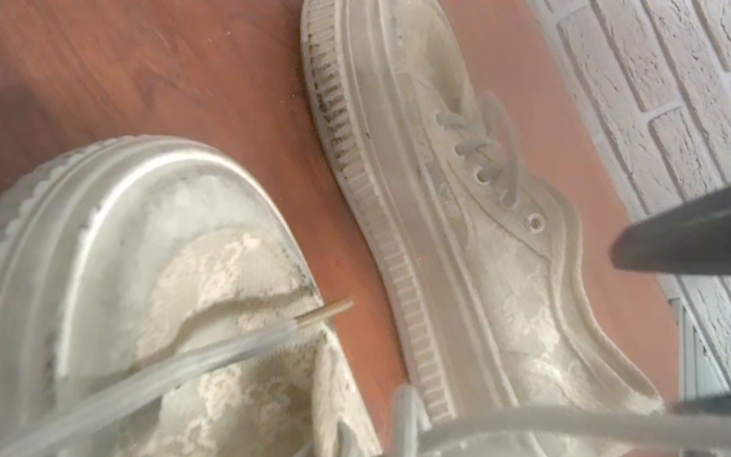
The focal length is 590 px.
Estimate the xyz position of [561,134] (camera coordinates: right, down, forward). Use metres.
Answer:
(0.193, -0.086, 0.567)

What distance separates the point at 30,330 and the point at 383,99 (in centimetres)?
16.6

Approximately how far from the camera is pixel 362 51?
0.819 feet

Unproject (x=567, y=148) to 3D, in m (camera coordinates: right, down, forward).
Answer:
(0.198, -0.073, 0.566)

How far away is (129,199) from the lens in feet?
0.416

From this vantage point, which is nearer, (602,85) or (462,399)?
(462,399)

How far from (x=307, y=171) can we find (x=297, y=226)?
0.027 meters

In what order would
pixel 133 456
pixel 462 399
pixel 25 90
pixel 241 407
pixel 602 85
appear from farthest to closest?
pixel 602 85 > pixel 462 399 > pixel 25 90 > pixel 241 407 > pixel 133 456

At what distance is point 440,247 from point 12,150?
0.501ft

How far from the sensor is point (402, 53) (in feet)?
0.829

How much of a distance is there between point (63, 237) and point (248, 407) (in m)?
0.055

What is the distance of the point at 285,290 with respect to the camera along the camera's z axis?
158 mm

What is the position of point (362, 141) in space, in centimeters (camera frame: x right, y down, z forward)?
(-0.1, -3.5, 25.3)

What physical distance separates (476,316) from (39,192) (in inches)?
6.56

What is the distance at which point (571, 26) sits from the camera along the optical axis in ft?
2.180

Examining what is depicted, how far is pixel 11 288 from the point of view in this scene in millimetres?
116

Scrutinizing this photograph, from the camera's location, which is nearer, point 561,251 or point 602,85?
point 561,251

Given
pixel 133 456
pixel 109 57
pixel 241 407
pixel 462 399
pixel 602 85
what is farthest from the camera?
pixel 602 85

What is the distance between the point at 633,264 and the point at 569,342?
0.088 metres

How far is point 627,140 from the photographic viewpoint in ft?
2.260

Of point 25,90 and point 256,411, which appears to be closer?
point 256,411

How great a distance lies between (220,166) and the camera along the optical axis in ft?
0.491

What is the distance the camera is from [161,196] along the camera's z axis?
132 millimetres
